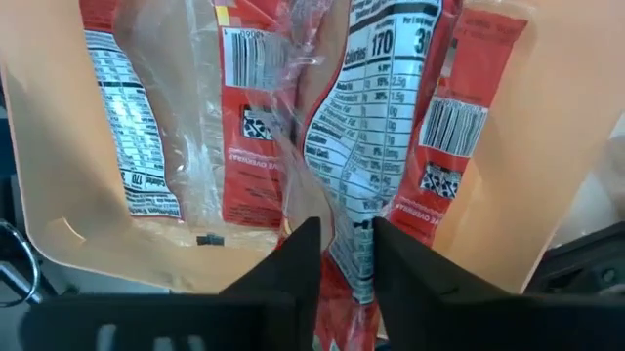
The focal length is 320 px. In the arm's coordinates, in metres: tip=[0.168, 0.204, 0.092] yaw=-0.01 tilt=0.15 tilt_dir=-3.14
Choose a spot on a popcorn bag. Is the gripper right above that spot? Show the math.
Popcorn bag: pixel (366, 185)
Spot straight below the gripper: (347, 232)
Error right in the picture ≈ 0.006 m
Error up in the picture ≈ 0.020 m
Picture right, in the arm's axes = (cos(yaw), sin(yaw)) = (cos(-0.01), sin(-0.01)) = (1.000, -0.010)
Picture up, in the arm's axes = (-sin(yaw), cos(yaw)) = (0.010, 1.000)
Move = error right * picture right + error up * picture up = 0.006 * (1.000, -0.010) + 0.020 * (0.010, 1.000) = (0.006, 0.020) m
New position = tip + move = (0.168, 0.204) + (0.006, 0.020) = (0.174, 0.224) m
Length of the move = sqrt(0.006^2 + 0.020^2) = 0.021 m
Lined up (within 0.02 m)? 0.021 >= 0.02, so no
